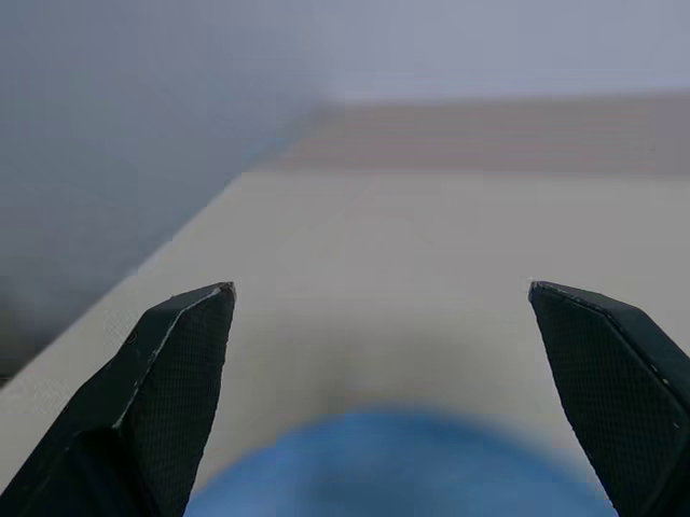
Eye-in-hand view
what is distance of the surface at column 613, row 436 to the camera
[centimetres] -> 7.1 centimetres
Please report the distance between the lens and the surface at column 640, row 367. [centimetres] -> 6.4 centimetres
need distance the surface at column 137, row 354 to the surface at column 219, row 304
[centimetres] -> 2.8 centimetres
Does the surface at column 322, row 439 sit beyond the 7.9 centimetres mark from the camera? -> yes
